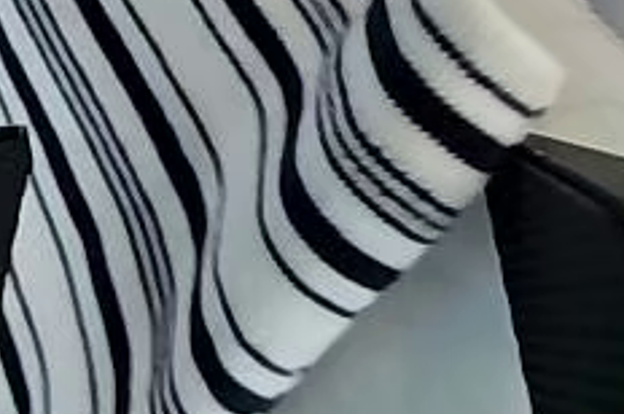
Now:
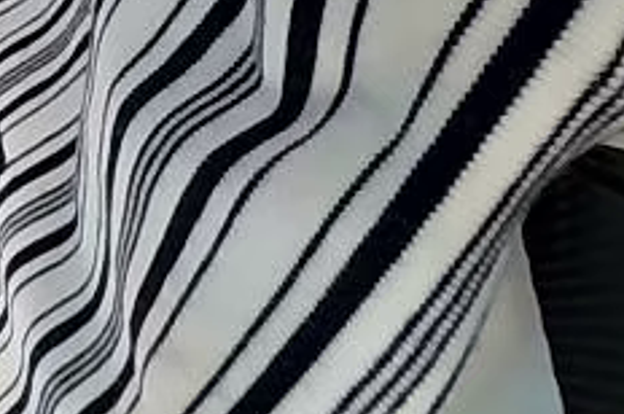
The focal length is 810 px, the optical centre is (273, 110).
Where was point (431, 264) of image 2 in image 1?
moved
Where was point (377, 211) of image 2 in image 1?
moved
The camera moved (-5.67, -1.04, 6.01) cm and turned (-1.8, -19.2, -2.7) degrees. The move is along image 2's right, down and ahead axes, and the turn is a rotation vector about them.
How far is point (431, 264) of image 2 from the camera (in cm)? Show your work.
In image 1: it moved, so can't triangulate
Depth by eye ~ 8.8 cm
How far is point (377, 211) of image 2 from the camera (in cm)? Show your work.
In image 1: it moved, so can't triangulate
Depth by eye ~ 9.3 cm
